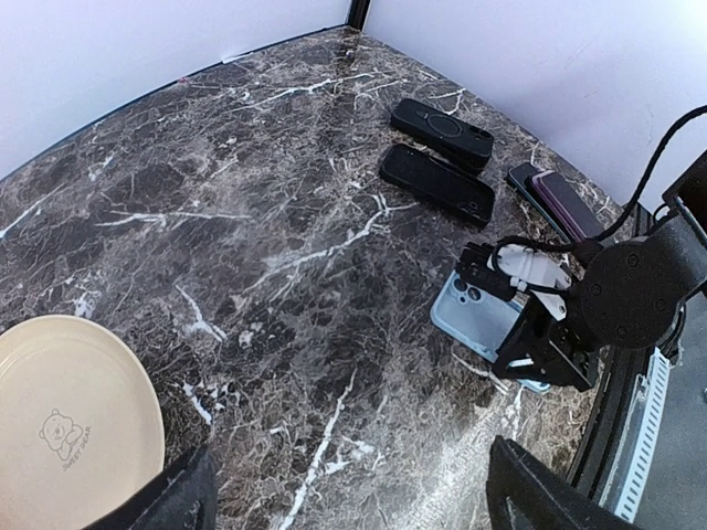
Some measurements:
Operator: How much distance separates the camera from the blue case at (470,315)? Reply in plain English.
Robot: About 0.369 meters from the camera.
Operator: What forward distance along the tool axis separates the fingertips from the tan plate at (82,431)? Reply in plain English.
Robot: 0.096 meters from the fingertips.
Operator: What distance is the dark handset at (421,173) from the camera at? Reply in plain English.
Robot: The camera is 0.467 meters from the dark handset at (421,173).
Operator: Alignment to the dark handset at (421,173), two components please: lateral and vertical. Reply in plain English.
Robot: Move 0.093 meters to the right and 0.006 meters up to align with the dark handset at (421,173).
Operator: Is the gripper to the left of the blue case at (470,315) in the image?
Robot: Yes
